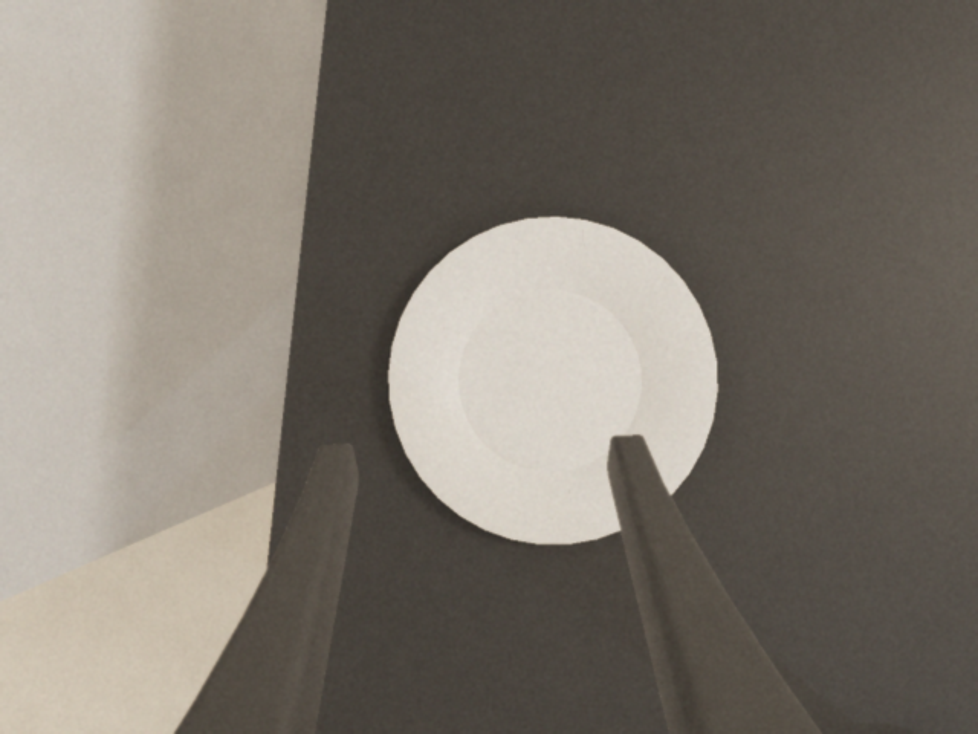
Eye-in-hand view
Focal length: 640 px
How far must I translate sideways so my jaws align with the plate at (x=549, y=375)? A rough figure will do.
right by 5 centimeters
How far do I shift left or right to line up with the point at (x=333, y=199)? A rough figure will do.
left by 10 centimeters
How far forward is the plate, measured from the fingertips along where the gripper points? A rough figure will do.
~24 centimeters
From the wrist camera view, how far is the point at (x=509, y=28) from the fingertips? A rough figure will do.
~39 centimeters
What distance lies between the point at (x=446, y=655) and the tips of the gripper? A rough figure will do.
~36 centimeters
